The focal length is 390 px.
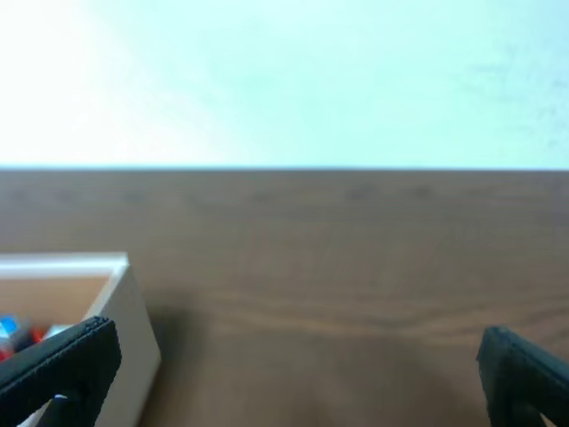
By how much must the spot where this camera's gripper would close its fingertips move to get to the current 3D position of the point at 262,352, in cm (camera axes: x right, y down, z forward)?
(-2.0, 7.9, 21.9)

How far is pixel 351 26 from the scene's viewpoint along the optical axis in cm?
49.6

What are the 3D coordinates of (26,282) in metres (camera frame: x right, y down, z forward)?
(-0.180, 0.049, 0.273)

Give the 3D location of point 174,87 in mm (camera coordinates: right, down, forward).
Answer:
(-164, -189, 579)

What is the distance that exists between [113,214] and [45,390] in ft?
1.618

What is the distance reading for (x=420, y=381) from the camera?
0.281m

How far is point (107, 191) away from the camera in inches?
23.14

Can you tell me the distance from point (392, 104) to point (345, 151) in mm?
96

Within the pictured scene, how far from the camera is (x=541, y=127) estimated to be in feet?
1.716

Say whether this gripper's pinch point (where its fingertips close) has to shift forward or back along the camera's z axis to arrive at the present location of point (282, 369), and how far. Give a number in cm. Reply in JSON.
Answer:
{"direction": "forward", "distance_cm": 20.4}

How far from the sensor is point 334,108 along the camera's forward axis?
55.3 centimetres

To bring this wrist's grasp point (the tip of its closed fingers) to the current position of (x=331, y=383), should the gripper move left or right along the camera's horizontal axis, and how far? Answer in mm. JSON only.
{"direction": "right", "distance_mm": 32}

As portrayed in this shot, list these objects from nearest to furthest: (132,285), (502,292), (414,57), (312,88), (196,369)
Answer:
(132,285) → (196,369) → (502,292) → (414,57) → (312,88)

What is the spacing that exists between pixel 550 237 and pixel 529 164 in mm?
179

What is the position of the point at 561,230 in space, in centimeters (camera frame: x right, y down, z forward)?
(31.9, 2.0, 43.0)

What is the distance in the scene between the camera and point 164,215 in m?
0.516

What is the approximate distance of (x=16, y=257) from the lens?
0.452 m

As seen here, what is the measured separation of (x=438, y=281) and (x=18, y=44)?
0.676 metres

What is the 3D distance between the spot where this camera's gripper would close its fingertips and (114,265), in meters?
0.203

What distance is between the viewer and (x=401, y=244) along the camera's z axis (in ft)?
1.397

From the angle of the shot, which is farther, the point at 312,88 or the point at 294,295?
the point at 312,88

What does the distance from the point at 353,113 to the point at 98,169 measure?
441 millimetres

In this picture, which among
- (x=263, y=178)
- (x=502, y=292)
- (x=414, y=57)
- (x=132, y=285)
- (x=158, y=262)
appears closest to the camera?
(x=132, y=285)

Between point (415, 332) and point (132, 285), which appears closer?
point (132, 285)

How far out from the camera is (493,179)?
544 mm

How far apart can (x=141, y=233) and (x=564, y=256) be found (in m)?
0.479
